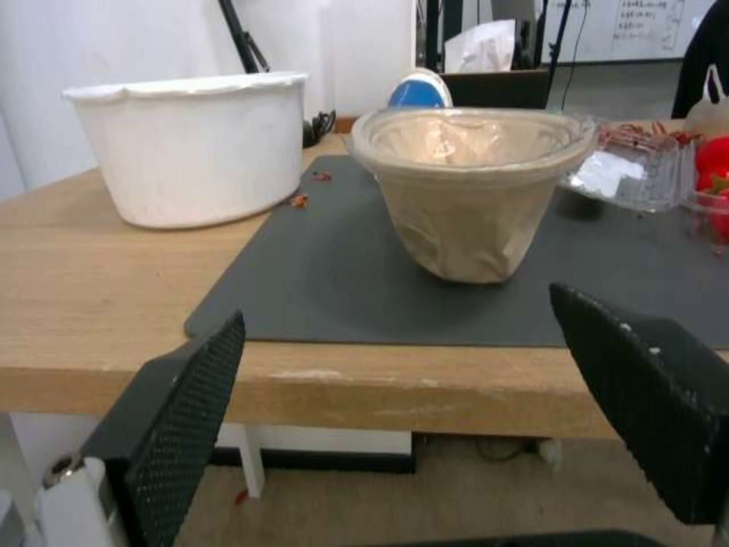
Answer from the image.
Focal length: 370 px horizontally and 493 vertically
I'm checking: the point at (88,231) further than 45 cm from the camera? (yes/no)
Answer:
No.
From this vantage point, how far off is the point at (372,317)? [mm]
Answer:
Roughly 210 mm.
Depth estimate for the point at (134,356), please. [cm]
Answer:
Roughly 19.4 cm.
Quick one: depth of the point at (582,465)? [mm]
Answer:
Roughly 1061 mm.
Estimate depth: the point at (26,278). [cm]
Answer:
Roughly 27.3 cm.
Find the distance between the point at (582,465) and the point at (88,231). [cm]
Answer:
Roughly 122.4 cm.
